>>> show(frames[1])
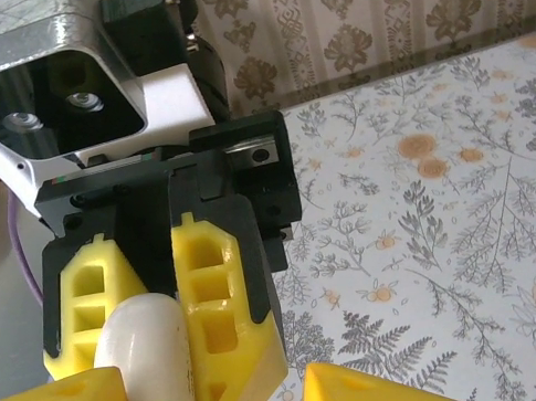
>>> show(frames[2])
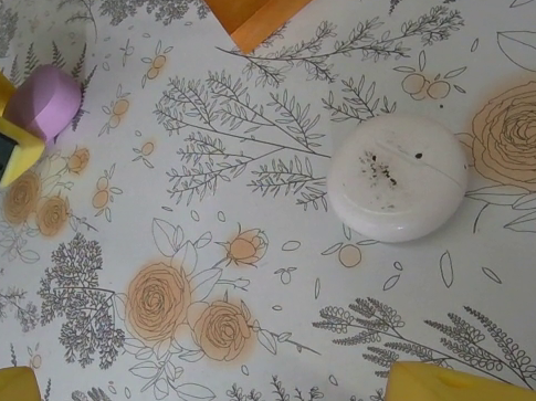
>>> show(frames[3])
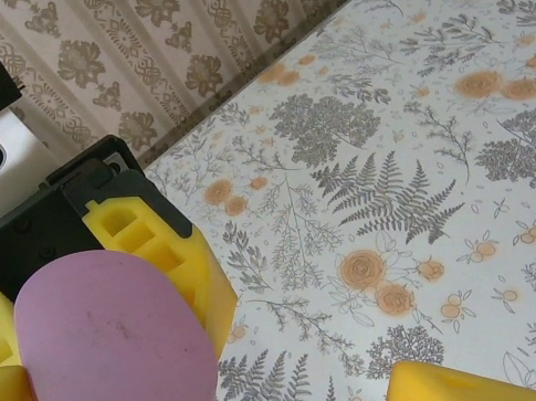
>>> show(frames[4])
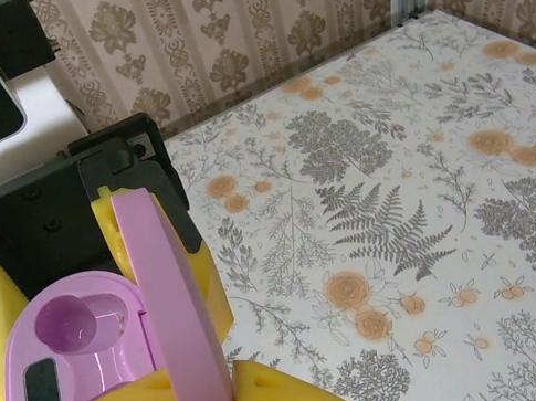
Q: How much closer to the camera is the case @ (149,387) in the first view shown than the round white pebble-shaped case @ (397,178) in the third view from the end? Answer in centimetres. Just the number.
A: 5.4
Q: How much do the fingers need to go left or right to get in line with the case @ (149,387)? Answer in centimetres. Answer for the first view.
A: 1.4 left
